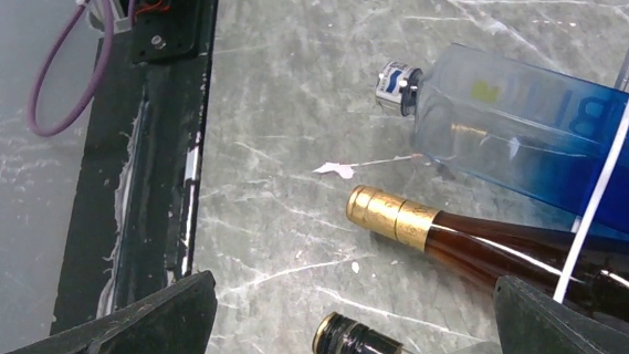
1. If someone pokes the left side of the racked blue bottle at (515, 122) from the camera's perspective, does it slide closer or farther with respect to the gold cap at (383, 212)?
Farther.
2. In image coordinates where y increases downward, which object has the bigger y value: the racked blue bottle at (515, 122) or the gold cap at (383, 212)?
The gold cap.
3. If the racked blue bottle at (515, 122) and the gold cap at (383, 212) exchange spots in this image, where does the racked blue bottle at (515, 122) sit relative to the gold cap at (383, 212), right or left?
Left.
